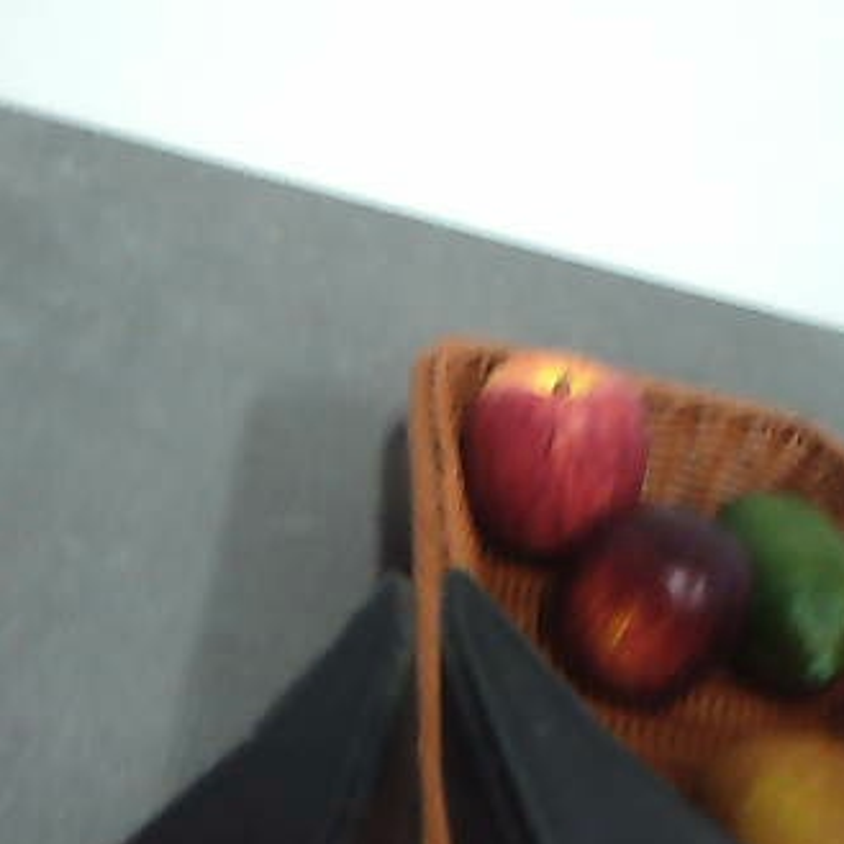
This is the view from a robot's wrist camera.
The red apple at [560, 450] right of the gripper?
Yes
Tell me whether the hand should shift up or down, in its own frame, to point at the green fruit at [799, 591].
Down
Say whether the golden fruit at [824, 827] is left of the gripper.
No
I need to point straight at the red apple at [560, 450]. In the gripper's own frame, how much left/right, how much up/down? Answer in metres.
Right by 0.046 m, then down by 0.115 m
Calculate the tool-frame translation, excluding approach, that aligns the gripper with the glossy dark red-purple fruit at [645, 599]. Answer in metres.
Right by 0.068 m, then down by 0.139 m
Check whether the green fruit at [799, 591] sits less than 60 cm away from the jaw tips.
Yes
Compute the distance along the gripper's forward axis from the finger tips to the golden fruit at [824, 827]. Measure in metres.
Approx. 0.131 m
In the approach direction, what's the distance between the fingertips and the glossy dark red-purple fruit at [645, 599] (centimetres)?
Approx. 21.0 cm
